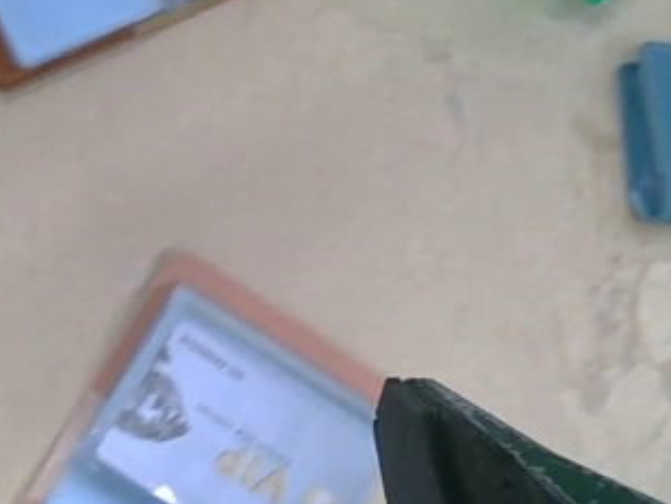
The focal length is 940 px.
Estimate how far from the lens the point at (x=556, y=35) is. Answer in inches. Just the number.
16.7
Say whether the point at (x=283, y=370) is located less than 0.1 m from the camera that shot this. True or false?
False.
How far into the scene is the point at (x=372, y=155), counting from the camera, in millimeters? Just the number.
378
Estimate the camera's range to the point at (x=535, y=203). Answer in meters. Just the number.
0.406
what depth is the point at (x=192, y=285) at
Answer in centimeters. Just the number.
33.7
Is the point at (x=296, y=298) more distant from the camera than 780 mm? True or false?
False.
